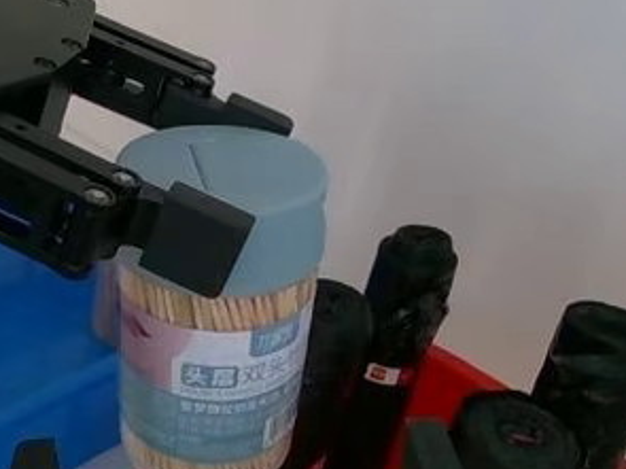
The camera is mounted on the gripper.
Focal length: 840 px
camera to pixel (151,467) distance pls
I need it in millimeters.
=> Approximately 205 millimeters.
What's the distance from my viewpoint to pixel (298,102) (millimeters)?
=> Depth: 636 millimeters.
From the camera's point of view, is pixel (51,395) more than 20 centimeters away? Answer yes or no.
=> yes
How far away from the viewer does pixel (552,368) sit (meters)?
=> That's 0.378 meters.
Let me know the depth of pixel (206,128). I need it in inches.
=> Around 8.0 inches.
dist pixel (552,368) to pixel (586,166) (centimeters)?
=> Estimated: 18.5 centimeters.
